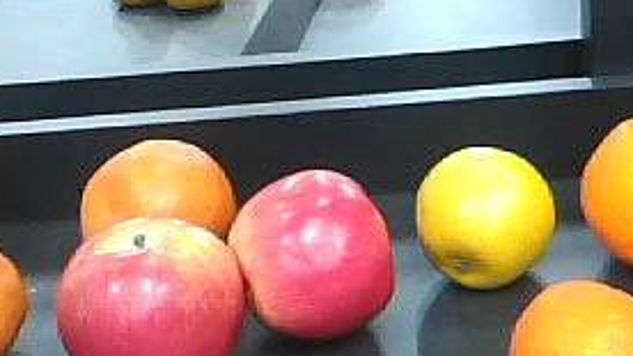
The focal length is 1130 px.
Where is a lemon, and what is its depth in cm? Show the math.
Pixel: (482, 207)
Edges: (485, 148), (485, 288)
Apparent size = 288 - 148 = 140 px
Real size ≈ 8.4 cm
Depth = focal length × real size / apparent size = 1130 × 8.4 / 140 = 67.8 cm
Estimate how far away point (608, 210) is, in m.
0.680
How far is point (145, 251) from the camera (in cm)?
59.4
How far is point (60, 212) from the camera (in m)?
0.830
